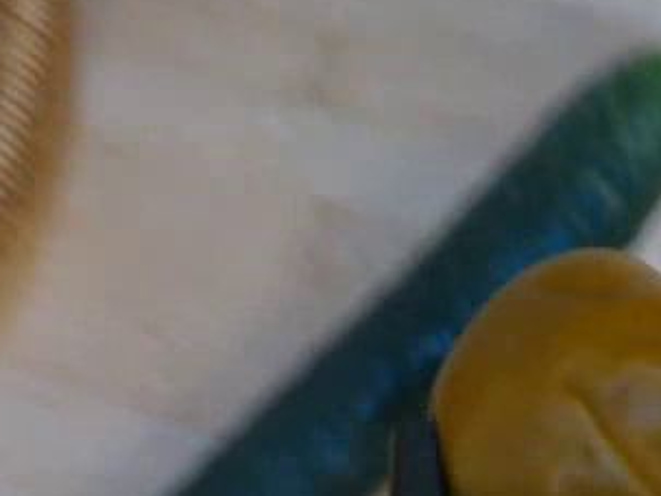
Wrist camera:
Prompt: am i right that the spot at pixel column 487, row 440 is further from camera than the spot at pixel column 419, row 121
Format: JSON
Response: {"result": false}

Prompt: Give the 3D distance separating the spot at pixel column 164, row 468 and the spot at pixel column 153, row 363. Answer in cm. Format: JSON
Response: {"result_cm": 2.9}

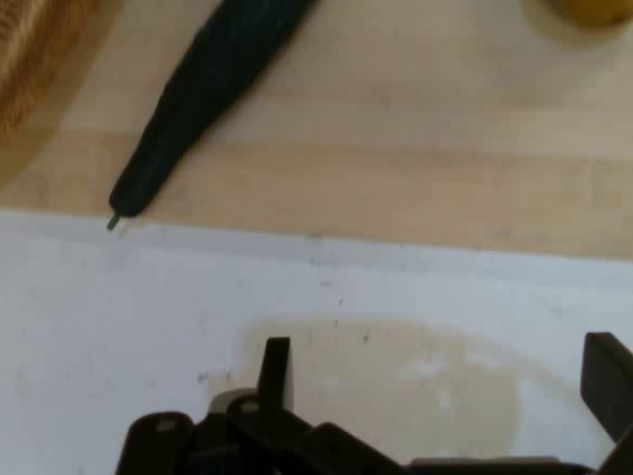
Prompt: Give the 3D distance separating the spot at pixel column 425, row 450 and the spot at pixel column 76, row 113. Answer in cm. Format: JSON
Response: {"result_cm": 26.0}

